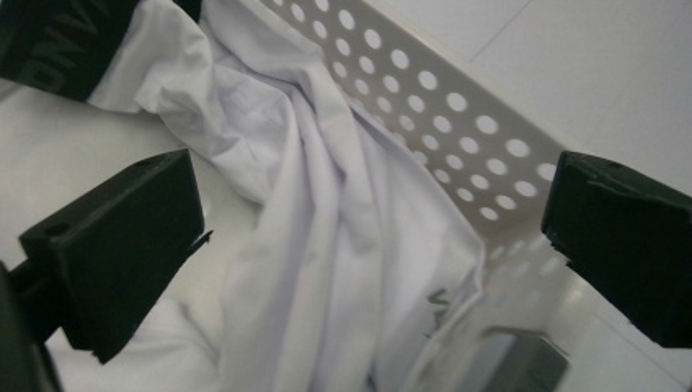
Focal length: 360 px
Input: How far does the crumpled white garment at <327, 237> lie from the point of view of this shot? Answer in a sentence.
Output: From where the picture was taken, the crumpled white garment at <327, 237> is about 14 centimeters away.
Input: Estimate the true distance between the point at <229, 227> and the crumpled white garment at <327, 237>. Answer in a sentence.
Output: The point at <229, 227> and the crumpled white garment at <327, 237> sit about 7 centimeters from each other.
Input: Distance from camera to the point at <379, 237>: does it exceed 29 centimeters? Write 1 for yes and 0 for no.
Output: 0
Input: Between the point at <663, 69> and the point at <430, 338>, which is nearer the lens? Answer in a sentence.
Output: Comparing the point at <430, 338> with the point at <663, 69>, the nearer to the camera is the point at <430, 338>.
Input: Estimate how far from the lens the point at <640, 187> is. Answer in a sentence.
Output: The camera sees the point at <640, 187> at a depth of 7 centimeters.
